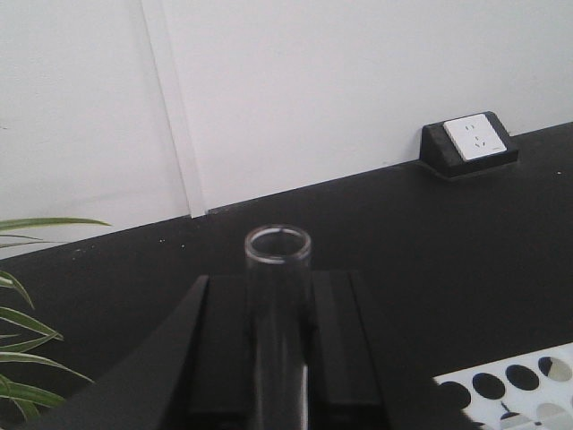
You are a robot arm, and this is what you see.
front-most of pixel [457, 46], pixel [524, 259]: Pixel [524, 259].
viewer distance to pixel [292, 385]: 10.1 centimetres.
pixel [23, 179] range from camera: 64.3 centimetres.
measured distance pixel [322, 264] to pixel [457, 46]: 46.5 centimetres.
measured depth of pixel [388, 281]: 57.4 centimetres.
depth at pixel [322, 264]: 61.4 centimetres.
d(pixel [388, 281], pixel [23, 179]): 53.5 centimetres.
